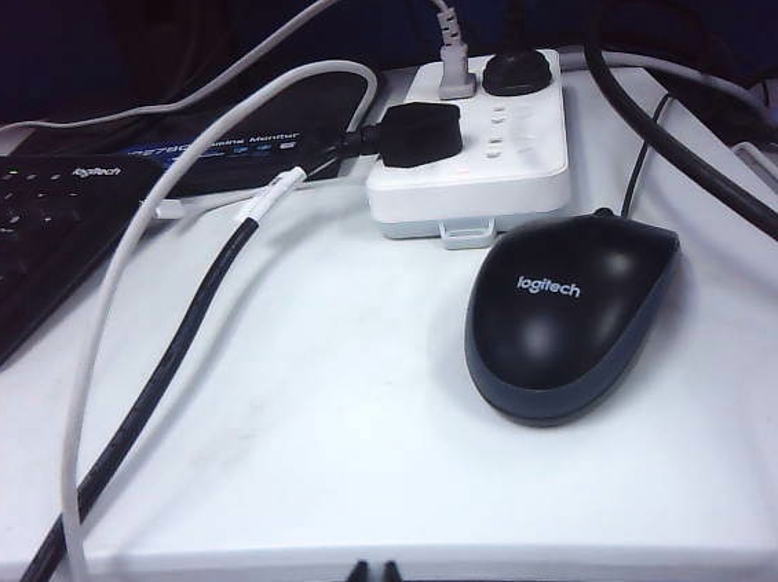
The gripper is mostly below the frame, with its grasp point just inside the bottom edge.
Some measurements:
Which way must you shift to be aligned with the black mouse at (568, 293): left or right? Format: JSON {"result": "right"}
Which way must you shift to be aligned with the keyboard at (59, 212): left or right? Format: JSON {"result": "left"}
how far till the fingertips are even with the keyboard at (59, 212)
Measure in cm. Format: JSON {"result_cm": 21.9}
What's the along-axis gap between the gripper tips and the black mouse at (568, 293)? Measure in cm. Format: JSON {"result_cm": 10.4}
